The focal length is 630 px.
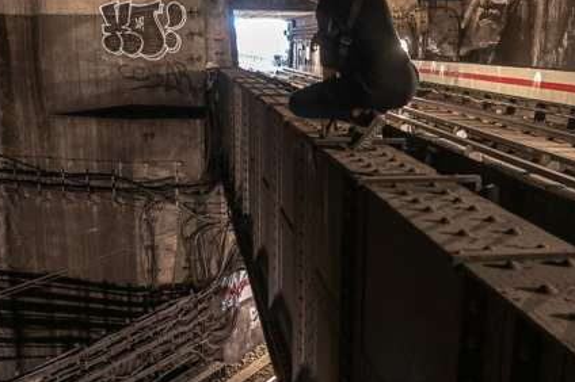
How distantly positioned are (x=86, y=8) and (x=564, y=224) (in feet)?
35.4

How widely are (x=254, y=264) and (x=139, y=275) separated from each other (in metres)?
6.96

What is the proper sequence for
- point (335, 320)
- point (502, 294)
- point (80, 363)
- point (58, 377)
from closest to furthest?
point (502, 294), point (335, 320), point (58, 377), point (80, 363)

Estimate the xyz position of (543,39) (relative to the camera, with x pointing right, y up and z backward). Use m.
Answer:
(6.33, 3.74, -15.36)

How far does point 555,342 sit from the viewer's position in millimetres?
1379

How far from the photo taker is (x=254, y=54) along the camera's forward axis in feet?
203

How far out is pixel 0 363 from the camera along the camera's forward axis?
1366 centimetres

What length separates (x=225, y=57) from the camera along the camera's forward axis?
14664 mm

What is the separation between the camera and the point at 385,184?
2923mm

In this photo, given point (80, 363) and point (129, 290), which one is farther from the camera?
point (129, 290)

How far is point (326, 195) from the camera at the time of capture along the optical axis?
3679mm

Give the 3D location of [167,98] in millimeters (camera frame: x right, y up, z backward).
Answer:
(-2419, 1884, -13124)

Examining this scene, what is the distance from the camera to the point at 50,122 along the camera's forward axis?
12.8 metres

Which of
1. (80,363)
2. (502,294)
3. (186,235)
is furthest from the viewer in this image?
(186,235)

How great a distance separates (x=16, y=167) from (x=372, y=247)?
11.6 m

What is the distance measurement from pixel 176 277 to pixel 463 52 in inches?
461

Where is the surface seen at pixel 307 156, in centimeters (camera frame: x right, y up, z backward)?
(14, 23, -421)

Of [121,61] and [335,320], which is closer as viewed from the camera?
[335,320]

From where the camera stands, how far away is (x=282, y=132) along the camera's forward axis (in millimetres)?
5245

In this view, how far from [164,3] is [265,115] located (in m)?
7.63

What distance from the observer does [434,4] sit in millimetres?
19845

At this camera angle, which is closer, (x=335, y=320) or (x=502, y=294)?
(x=502, y=294)

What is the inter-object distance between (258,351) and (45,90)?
749 cm
